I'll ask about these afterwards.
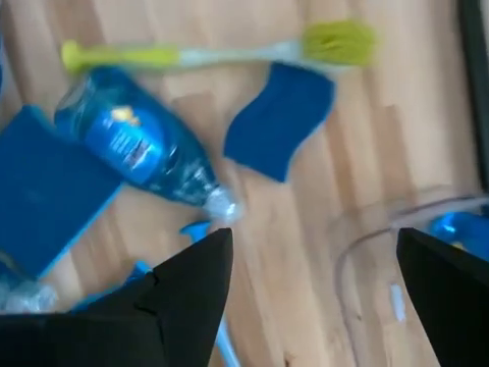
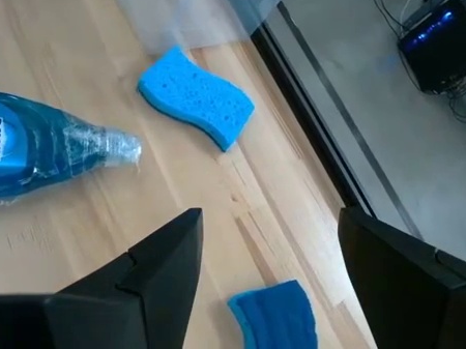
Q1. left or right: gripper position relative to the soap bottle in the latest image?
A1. right

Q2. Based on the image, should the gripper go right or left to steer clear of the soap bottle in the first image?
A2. right

